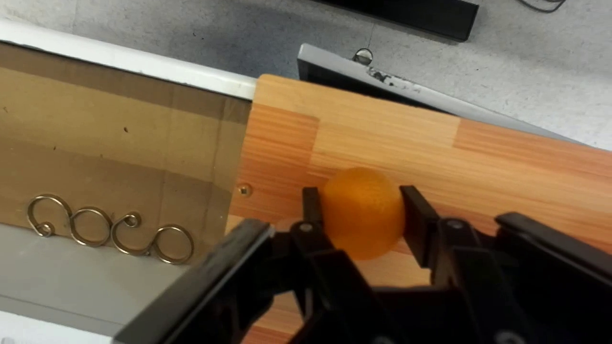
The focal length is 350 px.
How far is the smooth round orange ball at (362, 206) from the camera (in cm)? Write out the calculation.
Actual span ≈ 4.2 cm
Edges: (356, 167), (370, 258)
Span in pixels = √((370 - 356)² + (258 - 167)²) = 92 px
Depth = focal length · actual span / span in pixels = 350 · 4.2 / 92 = 16.0 cm
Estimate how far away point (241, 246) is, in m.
0.112
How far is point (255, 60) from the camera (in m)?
0.762
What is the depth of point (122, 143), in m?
0.287
